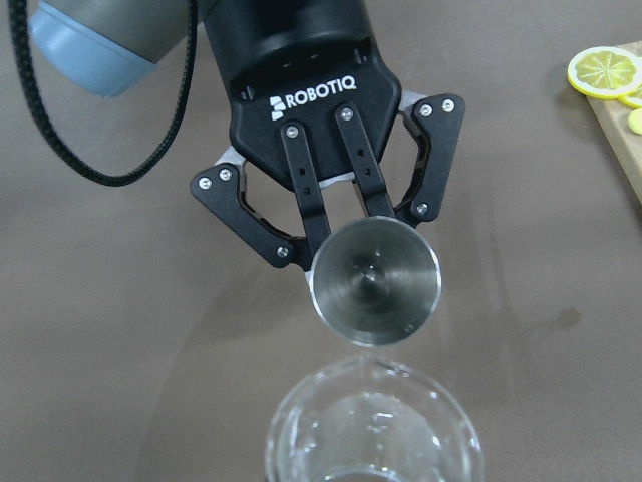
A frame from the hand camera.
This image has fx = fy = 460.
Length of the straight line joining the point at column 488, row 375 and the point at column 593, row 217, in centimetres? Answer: They're about 15.5 centimetres apart.
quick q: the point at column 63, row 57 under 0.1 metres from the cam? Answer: no
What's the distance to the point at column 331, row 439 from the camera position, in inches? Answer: Close to 11.8 inches.
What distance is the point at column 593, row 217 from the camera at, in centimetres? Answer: Maybe 36.7 centimetres.
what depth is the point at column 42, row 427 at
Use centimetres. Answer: Approximately 34.1 centimetres.
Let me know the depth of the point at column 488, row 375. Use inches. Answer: It's 12.8 inches away.
